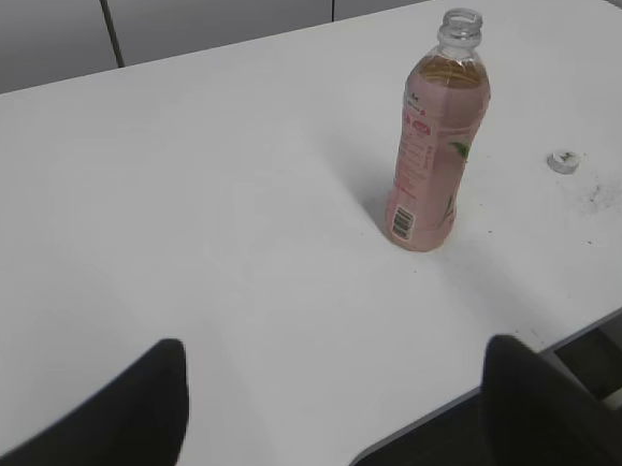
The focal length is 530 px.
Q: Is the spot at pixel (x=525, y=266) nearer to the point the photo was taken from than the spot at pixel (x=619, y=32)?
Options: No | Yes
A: Yes
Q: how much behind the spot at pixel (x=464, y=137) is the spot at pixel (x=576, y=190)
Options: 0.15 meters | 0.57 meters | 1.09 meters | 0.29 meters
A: 0.15 meters
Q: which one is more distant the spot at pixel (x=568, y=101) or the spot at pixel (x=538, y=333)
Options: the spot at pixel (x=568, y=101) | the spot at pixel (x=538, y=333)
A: the spot at pixel (x=568, y=101)
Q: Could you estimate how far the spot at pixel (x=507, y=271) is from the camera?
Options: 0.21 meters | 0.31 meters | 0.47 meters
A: 0.47 meters
